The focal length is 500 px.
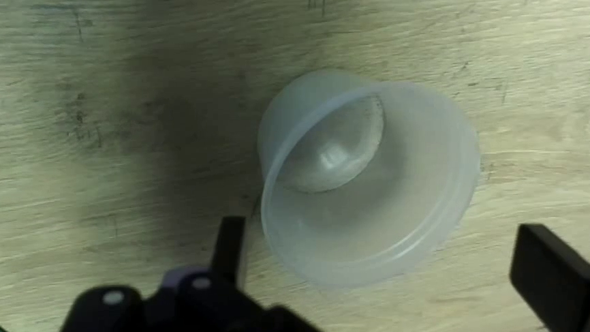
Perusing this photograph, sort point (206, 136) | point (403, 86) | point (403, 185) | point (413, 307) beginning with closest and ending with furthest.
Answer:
point (403, 86) → point (206, 136) → point (403, 185) → point (413, 307)

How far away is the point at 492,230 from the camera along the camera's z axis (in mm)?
410

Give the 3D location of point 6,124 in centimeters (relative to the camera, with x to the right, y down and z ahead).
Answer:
(-14.9, -2.1, 25.4)

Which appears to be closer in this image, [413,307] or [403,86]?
[403,86]

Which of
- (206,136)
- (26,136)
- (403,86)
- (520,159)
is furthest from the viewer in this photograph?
(520,159)

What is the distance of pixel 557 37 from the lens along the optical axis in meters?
0.345

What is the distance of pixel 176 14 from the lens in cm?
25.9

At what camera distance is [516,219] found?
0.413 metres

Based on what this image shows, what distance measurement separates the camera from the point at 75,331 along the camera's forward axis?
0.309 feet

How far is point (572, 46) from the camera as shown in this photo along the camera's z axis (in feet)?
1.157

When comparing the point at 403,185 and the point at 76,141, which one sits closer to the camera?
the point at 76,141

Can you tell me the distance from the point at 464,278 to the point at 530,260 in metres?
0.291

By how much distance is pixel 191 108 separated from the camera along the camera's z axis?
282mm

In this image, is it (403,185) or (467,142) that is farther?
(403,185)

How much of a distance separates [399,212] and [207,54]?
0.146 metres

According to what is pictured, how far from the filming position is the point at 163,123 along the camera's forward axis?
281 millimetres

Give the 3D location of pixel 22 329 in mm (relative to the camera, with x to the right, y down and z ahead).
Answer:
(-175, 105, 311)

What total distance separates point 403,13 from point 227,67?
109 mm

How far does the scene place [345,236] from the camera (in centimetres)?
30.2

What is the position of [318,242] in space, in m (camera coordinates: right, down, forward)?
(0.014, 0.045, 0.290)

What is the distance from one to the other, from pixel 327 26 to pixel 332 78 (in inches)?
1.31

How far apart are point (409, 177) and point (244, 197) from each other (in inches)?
4.12

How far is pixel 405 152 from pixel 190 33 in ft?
0.485
